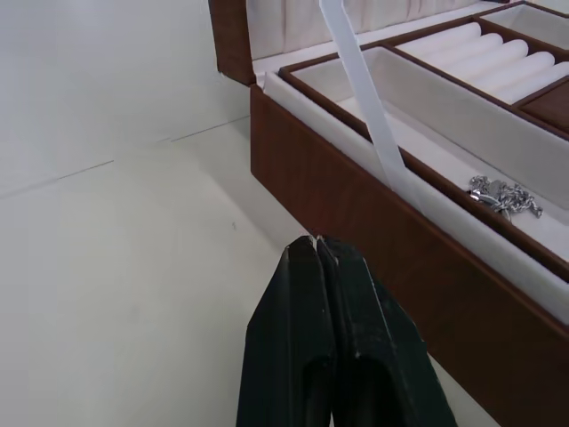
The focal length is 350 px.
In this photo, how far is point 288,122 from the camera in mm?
148

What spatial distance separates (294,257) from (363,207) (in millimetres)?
60

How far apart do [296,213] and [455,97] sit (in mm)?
90

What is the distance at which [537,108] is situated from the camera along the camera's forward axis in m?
0.15

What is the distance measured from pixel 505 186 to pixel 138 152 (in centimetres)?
19.3

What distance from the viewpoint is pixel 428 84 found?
0.17 m

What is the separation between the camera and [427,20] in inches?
9.25

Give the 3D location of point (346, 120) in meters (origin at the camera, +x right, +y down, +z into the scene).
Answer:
(0.023, -0.034, 0.132)

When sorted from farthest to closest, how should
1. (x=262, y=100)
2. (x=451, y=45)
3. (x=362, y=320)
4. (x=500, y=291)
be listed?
1. (x=451, y=45)
2. (x=262, y=100)
3. (x=500, y=291)
4. (x=362, y=320)

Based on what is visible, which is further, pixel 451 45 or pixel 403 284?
pixel 451 45

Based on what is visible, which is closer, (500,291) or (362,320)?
(362,320)

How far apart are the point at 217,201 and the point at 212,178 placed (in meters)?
0.02

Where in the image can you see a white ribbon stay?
(364,97)

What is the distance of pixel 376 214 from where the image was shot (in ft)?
0.41

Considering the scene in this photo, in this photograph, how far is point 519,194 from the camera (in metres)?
0.14

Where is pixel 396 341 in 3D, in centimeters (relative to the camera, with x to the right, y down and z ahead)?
(1.9, 2.2, 6.0)

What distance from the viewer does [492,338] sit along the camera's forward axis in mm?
104

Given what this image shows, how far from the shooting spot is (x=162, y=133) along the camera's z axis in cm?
22.4
